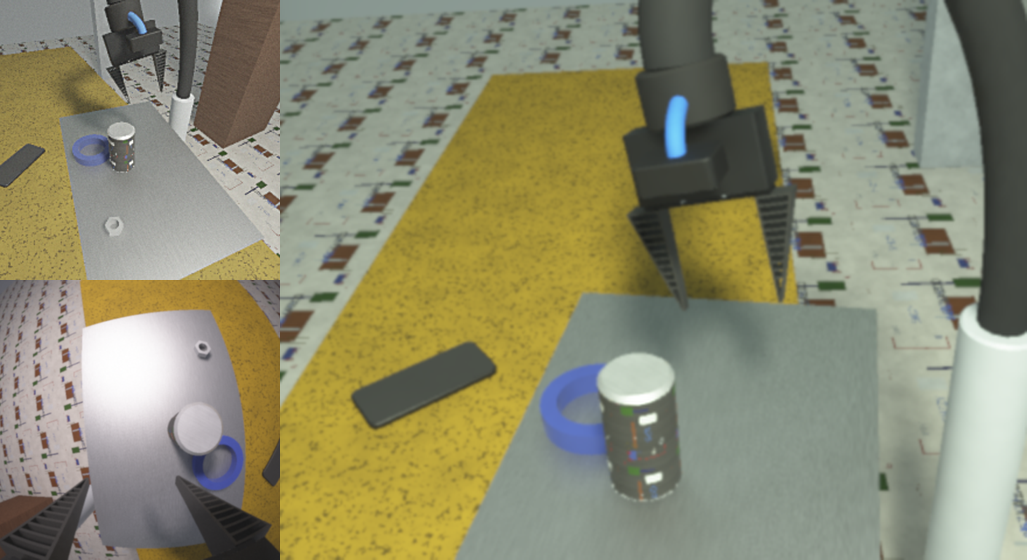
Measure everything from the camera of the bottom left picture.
> Of the nut at (203, 346) and the can at (196, 429), which is a longer way from the camera?
the nut
> Quick one: depth of point (179, 424)?
17.7 cm
> From the camera, how far is point (228, 451)?
28.0 cm
> Can you tell how far point (220, 338) is from the camera?
29.6 cm
